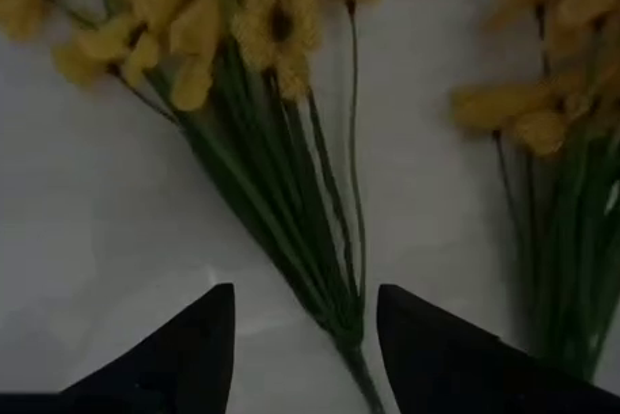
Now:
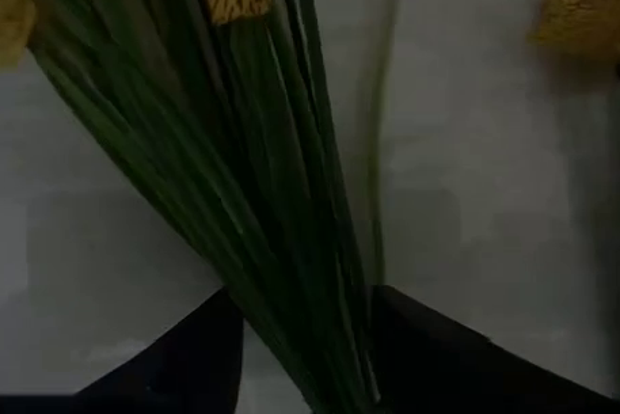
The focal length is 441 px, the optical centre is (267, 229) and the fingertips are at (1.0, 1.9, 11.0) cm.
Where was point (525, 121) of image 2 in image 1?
[446, 161]
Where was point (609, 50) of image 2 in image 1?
[486, 124]
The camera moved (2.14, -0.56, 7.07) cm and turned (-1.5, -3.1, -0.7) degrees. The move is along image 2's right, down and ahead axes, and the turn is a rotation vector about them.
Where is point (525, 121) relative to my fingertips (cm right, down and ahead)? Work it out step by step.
In image 1: (446, 161)
Lens distortion: small
Without the rotation = (446, 161) rotated by (1.5, 3.1, 0.7) degrees = (476, 150)
Disparity in x = 476 - 525 = -49 px
Pixels from centre = 476 - 267 = 209 px
Depth = (focal length · move right - pixels from centre · move ahead) / disparity = (441 · 2.14 - 209 · 7.07) / (-49) = (943.74 - 1477.63) / (-49) = -533.89 / (-49) = 10.9 cm
Right of the camera = (x - centre x) · depth / focal length = (525 - 267) · 10.9 / 441 = 6.4 cm
Down from the camera = (y - centre y) · depth / focal length = (121 - 229) · 10.9 / 441 = -2.7 cm
From the fingertips = (right, down, depth) - fingertips = (6.4, -2.7, 10.9) - (1.0, 1.9, 11.0) = (5.4, -4.6, -0.1) cm
Is that point where the fingertips would close? no
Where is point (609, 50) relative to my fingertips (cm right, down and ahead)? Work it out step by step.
In image 1: (486, 124)
Lens distortion: small
Without the rotation = (486, 124) rotated by (1.5, 3.1, 0.7) degrees = (520, 111)
Disparity in x = 520 - 609 = -89 px
Pixels from centre = 520 - 267 = 253 px
Depth = (focal length · move right - pixels from centre · move ahead) / disparity = (441 · 2.14 - 253 · 7.07) / (-89) = (943.74 - 1788.71) / (-89) = -844.97 / (-89) = 9.5 cm
Right of the camera = (x - centre x) · depth / focal length = (609 - 267) · 9.5 / 441 = 7.4 cm
Down from the camera = (y - centre y) · depth / focal length = (50 - 229) · 9.5 / 441 = -3.9 cm
From the fingertips = (right, down, depth) - fingertips = (7.4, -3.9, 9.5) - (1.0, 1.9, 11.0) = (6.4, -5.8, -1.5) cm
Is that point where the fingertips would close? no
